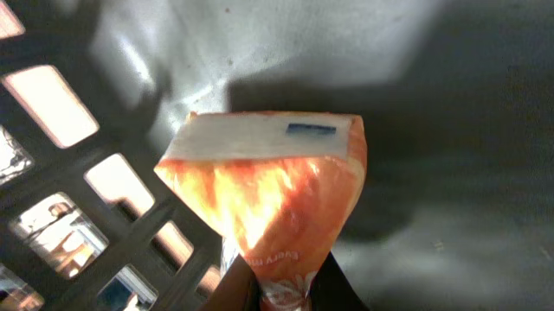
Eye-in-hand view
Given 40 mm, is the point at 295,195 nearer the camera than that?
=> no
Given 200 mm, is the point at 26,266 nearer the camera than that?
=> yes
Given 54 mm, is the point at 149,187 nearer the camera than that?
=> no
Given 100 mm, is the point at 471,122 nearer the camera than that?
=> yes
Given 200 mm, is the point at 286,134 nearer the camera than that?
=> yes
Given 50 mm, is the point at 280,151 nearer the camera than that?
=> no
